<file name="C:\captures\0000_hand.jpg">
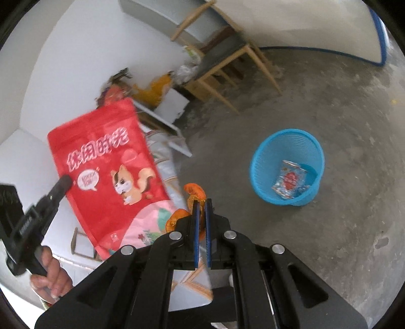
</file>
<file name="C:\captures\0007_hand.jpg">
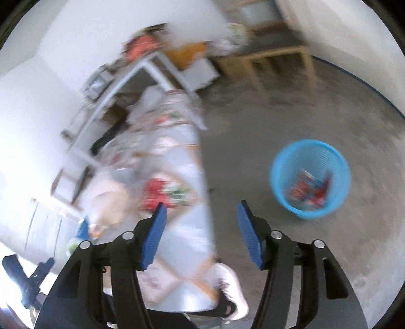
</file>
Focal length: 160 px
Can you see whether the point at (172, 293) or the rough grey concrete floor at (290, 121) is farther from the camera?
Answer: rough grey concrete floor at (290, 121)
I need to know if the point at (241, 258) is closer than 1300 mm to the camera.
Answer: Yes.
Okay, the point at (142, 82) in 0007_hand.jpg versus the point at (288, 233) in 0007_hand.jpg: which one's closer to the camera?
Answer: point at (288, 233) in 0007_hand.jpg
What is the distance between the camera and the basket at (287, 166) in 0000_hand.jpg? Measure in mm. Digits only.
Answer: 568
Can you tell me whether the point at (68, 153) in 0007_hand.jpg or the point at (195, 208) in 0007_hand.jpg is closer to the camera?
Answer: point at (195, 208) in 0007_hand.jpg
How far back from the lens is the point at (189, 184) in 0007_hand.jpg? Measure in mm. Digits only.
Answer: 305
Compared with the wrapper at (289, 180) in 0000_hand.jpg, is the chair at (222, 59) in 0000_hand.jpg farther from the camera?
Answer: Yes.
